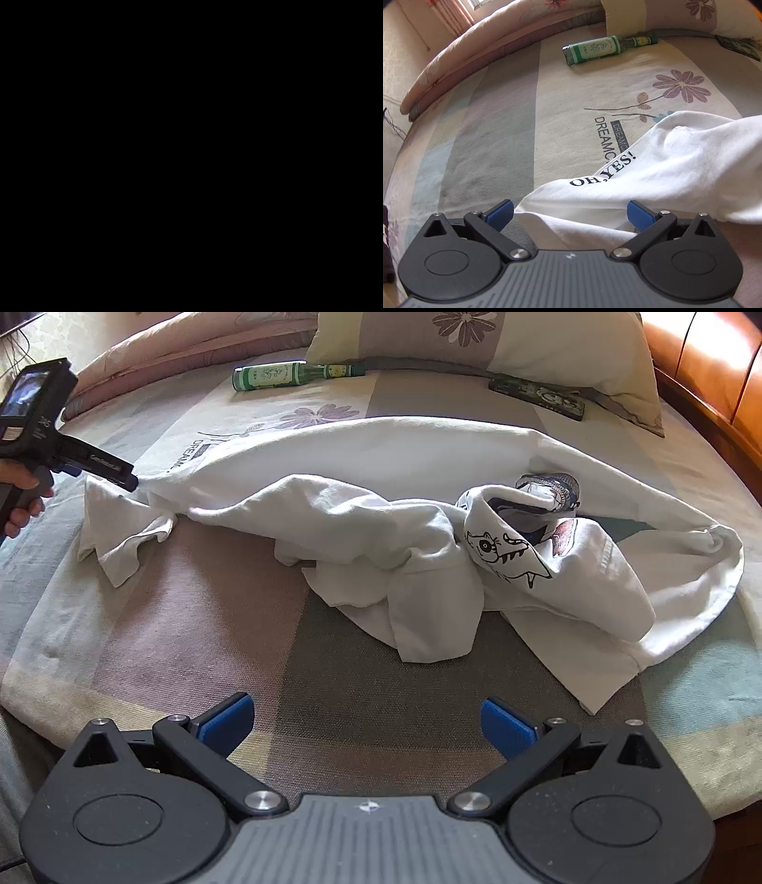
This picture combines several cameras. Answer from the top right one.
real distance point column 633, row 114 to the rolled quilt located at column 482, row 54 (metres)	0.662
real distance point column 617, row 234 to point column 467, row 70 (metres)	0.817
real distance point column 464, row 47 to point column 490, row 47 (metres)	0.118
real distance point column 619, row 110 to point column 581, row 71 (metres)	0.149
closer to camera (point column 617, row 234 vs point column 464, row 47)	point column 617, row 234
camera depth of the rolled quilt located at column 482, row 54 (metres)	0.565
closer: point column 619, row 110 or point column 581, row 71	point column 619, row 110
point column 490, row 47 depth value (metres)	0.549
